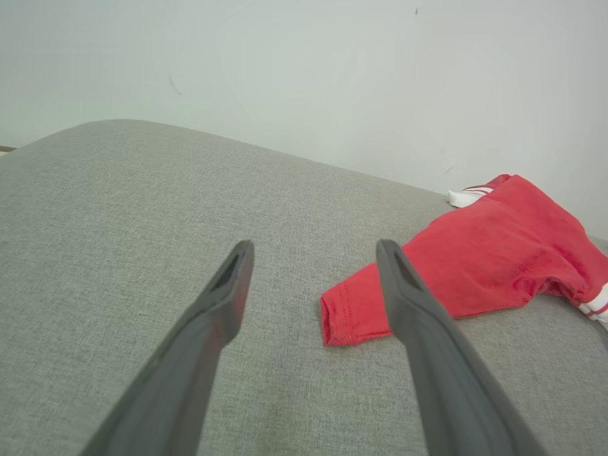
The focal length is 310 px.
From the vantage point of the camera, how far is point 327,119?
22.64 inches

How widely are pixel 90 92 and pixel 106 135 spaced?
0.975 feet

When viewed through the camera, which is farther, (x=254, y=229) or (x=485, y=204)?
(x=485, y=204)

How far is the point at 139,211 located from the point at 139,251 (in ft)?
0.156

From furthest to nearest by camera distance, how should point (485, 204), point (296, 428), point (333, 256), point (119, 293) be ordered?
point (485, 204)
point (333, 256)
point (119, 293)
point (296, 428)

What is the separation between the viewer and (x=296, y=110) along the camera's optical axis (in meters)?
0.569

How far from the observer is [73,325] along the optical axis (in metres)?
0.167

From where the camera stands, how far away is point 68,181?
0.266 meters

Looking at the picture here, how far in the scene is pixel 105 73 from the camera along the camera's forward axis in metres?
0.547

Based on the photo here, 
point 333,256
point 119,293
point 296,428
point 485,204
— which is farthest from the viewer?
point 485,204

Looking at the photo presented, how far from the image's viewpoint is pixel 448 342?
0.066m

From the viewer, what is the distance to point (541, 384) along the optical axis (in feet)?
0.669

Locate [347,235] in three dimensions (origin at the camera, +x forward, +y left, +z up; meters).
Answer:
(0.280, -0.039, -0.007)

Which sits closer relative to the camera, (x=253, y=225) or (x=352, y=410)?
(x=352, y=410)

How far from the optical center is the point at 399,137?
58.7 centimetres

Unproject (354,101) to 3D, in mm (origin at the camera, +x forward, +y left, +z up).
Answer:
(556, -92, 232)

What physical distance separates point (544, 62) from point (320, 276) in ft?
1.950

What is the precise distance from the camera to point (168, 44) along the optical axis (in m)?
0.521

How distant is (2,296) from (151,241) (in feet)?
0.278

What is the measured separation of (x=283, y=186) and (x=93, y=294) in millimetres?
199

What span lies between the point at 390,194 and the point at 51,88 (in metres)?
0.649

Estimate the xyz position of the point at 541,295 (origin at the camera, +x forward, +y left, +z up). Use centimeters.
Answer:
(27.7, -21.8, -6.2)

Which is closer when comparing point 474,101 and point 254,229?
point 254,229
